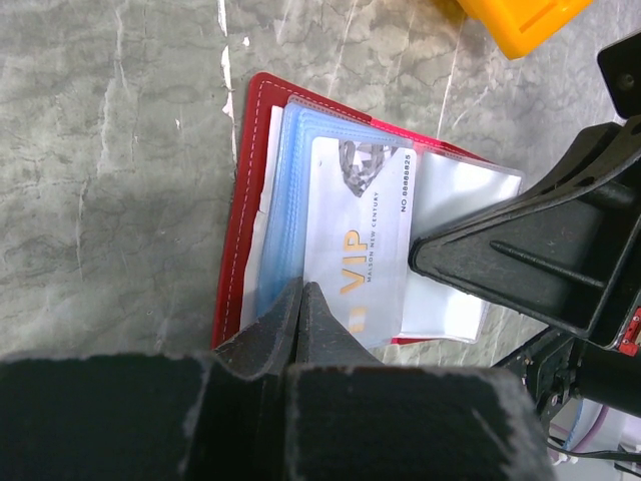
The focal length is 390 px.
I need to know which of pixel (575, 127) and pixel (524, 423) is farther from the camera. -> Pixel (575, 127).
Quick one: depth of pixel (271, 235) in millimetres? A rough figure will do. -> 144 mm.
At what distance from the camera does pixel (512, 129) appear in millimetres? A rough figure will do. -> 267 mm.
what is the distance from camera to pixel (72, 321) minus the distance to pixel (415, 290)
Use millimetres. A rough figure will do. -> -77 mm.
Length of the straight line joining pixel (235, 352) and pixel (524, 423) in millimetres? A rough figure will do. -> 60 mm.
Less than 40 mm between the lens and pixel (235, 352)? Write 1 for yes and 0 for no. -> 0
